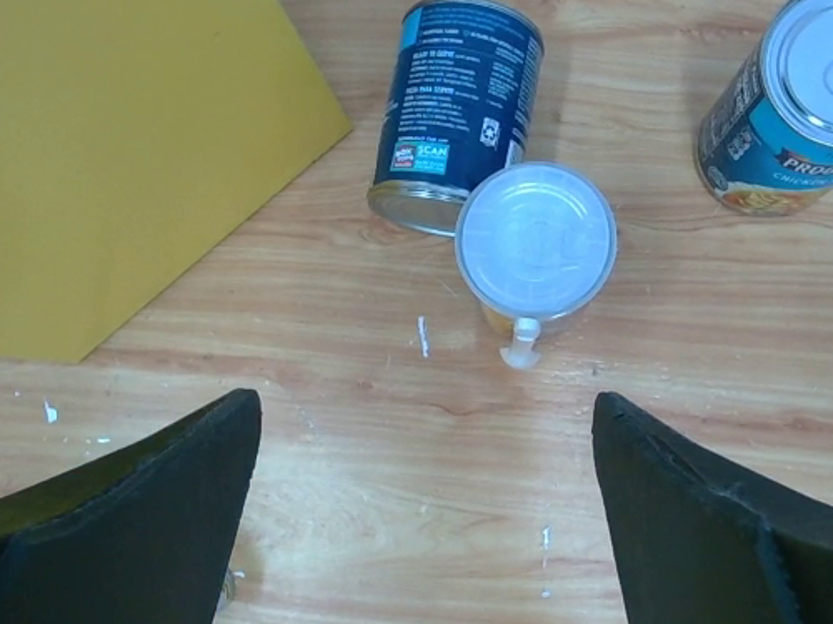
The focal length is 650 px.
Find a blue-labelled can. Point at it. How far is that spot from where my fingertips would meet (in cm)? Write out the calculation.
Where the fingertips would meet: pixel (423, 408), depth ≈ 14.9 cm
Blue-labelled can: pixel (468, 57), depth ≈ 34.0 cm
Forward = object depth - fingertip depth = 34.0 - 14.9 = 19.1 cm
Right of the fingertips ≈ 1.5 cm
Down from the fingertips ≈ -16.0 cm
Distance = √(forward² + right² + down²) = √(19.1² + 1.5² + (-16.0)²) = 25.0 cm
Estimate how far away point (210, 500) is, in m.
0.12
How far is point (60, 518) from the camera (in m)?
0.08
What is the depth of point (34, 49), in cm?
22.5
